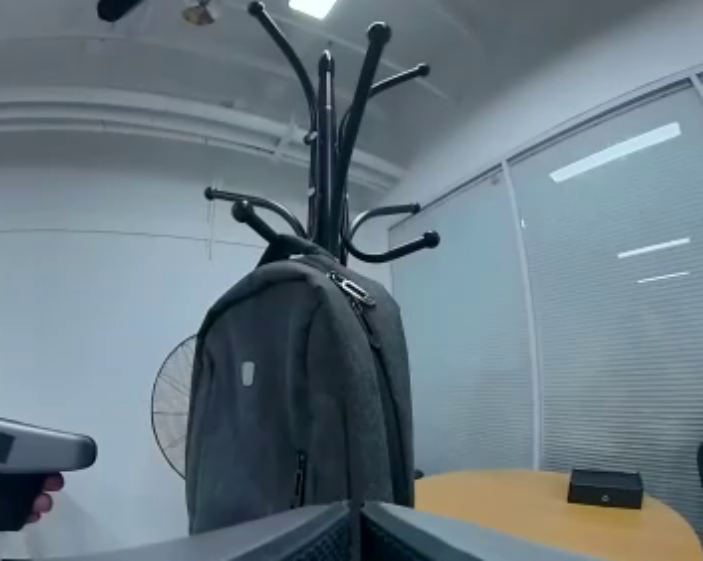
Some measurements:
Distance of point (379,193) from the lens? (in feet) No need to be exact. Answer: Around 8 feet.
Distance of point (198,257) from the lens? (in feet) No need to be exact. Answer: Around 6 feet.
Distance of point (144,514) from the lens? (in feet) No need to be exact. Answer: Around 4 feet.
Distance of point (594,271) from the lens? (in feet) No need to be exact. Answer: Around 4 feet.
